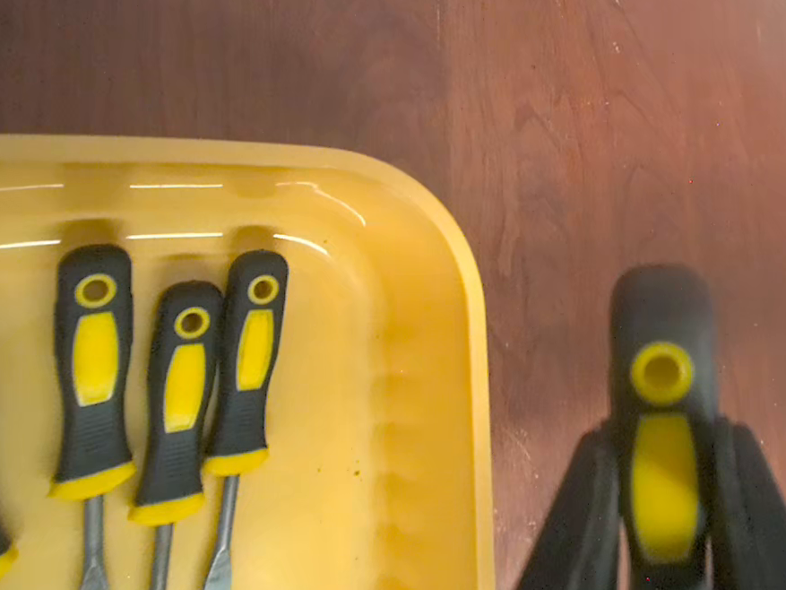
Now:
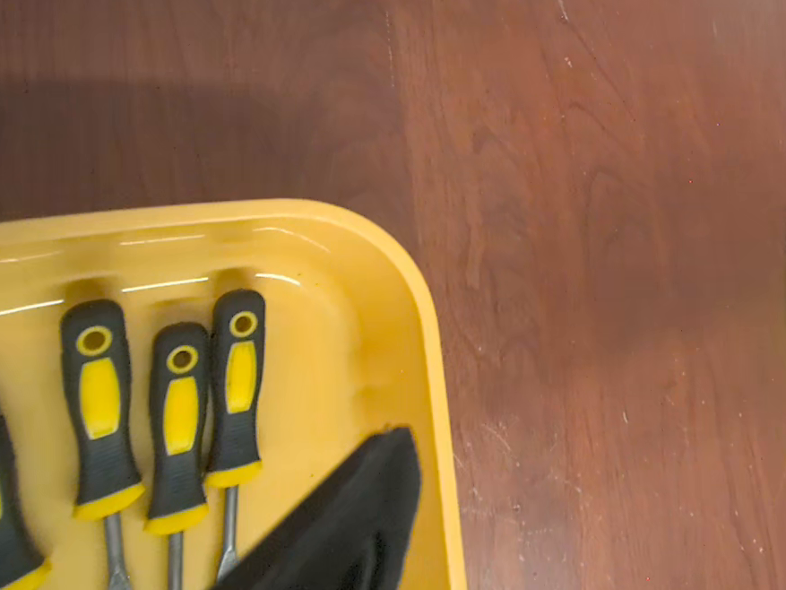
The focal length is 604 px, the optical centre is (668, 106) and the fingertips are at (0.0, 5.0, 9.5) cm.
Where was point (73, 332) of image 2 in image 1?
[72, 278]
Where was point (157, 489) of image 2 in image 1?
[149, 471]
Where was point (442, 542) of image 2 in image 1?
[472, 558]
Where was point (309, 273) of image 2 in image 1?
[337, 240]
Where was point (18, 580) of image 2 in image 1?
out of view
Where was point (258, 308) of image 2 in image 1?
[280, 274]
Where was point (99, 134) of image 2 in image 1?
[121, 57]
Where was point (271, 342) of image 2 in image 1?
[291, 313]
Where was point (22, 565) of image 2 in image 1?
out of view
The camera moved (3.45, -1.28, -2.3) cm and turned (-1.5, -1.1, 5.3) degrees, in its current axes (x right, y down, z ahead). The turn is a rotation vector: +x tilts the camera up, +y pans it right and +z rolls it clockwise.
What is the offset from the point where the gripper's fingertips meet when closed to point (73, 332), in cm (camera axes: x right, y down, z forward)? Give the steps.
Match in image 1: (72, 278)
Lens distortion: small
Corrected for the turn = (72, 278) rotated by (1.5, 1.1, -5.3) degrees = (116, 310)
Shift in x = 116 − 73 = 43 px
Pixels from centre = 116 − 668 = -552 px
Depth = (focal length × move right − pixels from centre × move ahead) ÷ shift = (604 × 3.45 − (-552) × (-2.3)) ÷ 43 = (2083.8 − 1269.6) ÷ 43 = 814.2 ÷ 43 = 18.9 cm
Right of the camera ≈ -18.7 cm
Down from the camera ≈ 6.6 cm
From the fingertips = (right, down, depth) − fingertips = (-18.7, 6.6, 18.9) − (0.0, 5.0, 9.5) = (-18.7, 1.6, 9.4) cm
Is that point where the fingertips would close? no
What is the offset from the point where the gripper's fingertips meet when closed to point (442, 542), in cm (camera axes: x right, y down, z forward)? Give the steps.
Match in image 1: (472, 558)
Lens distortion: small
Corrected for the turn = (472, 558) rotated by (1.5, 1.1, -5.3) degrees = (529, 547)
Shift in x = 529 − 442 = 87 px
Pixels from centre = 529 − 668 = -139 px
Depth = (focal length × move right − pixels from centre × move ahead) ÷ shift = (604 × 3.45 − (-139) × (-2.3)) ÷ 87 = (2083.8 − 319.7) ÷ 87 = 1764.1 ÷ 87 = 20.3 cm
Right of the camera ≈ -7.6 cm
Down from the camera ≈ 13.7 cm
From the fingertips = (right, down, depth) − fingertips = (-7.6, 13.7, 20.3) − (0.0, 5.0, 9.5) = (-7.6, 8.7, 10.8) cm
Is that point where the fingertips would close? no
